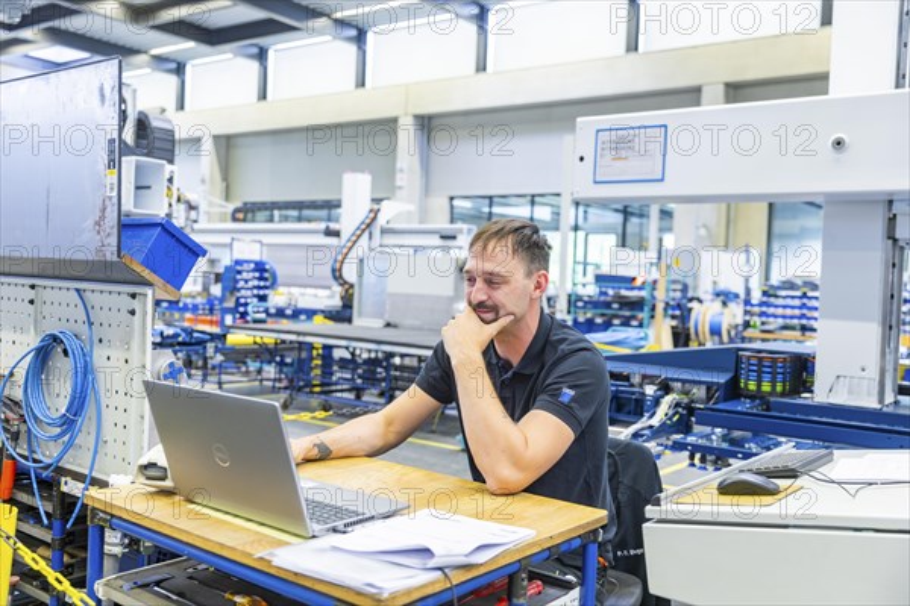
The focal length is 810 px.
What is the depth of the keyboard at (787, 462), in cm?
163.6
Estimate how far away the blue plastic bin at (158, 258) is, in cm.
224.2
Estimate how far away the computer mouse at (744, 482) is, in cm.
142.7
